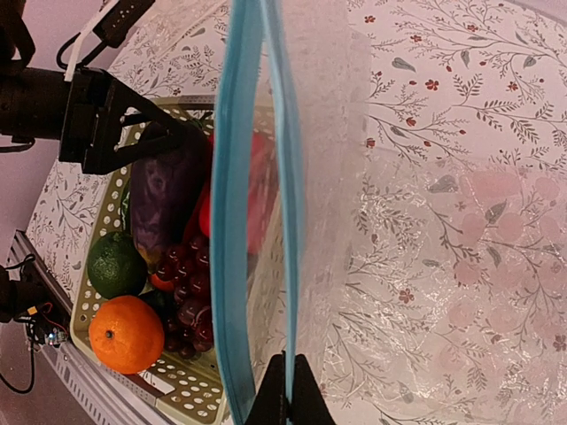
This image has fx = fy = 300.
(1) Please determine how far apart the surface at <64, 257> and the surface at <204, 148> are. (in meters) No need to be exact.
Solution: The distance is about 0.36 meters.
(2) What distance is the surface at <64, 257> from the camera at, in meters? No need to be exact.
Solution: 0.41 meters.
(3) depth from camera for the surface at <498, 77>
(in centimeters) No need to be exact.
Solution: About 28 centimeters from the camera.
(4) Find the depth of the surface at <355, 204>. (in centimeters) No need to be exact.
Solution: It's roughly 29 centimeters from the lens.
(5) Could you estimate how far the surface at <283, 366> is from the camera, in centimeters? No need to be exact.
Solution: That's 8 centimeters.
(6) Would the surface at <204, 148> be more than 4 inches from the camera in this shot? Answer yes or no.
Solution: Yes.
